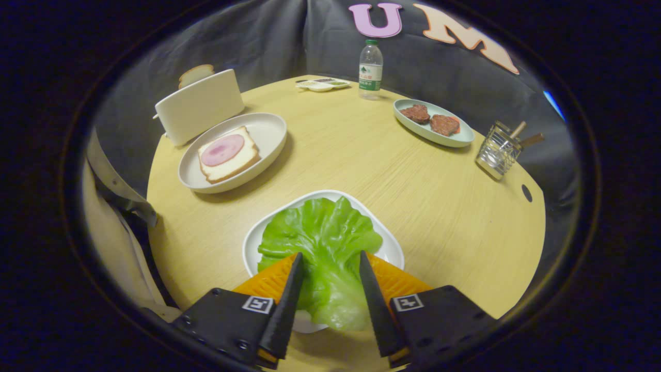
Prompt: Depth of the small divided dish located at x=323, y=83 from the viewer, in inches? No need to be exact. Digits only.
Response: 18

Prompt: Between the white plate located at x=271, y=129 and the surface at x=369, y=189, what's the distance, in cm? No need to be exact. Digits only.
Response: 22

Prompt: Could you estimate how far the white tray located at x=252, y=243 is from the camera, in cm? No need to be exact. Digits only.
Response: 16

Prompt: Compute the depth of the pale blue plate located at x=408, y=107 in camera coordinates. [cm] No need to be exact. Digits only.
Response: 36

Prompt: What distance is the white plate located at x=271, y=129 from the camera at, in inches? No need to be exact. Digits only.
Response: 11

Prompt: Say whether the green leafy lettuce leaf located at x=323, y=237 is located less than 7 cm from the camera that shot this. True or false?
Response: false

